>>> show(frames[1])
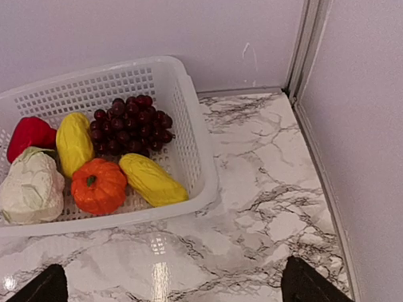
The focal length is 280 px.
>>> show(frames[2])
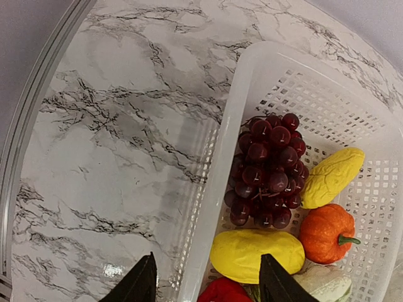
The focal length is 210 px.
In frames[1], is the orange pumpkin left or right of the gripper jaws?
Left.
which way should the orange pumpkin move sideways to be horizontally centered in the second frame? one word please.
Left.
